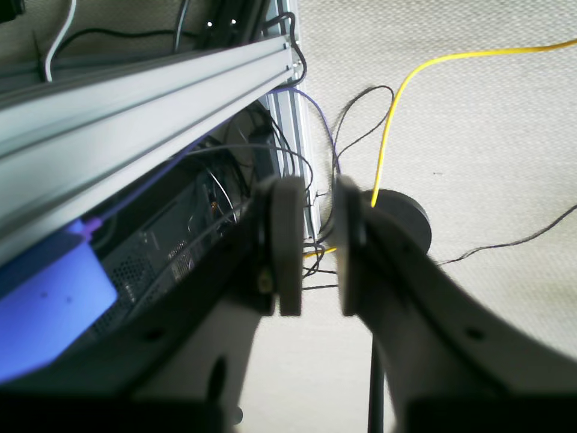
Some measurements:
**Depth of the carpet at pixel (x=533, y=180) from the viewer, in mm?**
576

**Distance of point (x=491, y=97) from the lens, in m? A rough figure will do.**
0.53

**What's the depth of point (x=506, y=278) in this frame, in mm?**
714

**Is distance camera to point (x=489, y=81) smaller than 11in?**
No

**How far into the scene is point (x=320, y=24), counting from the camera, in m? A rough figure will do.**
0.55

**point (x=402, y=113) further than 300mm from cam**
Yes

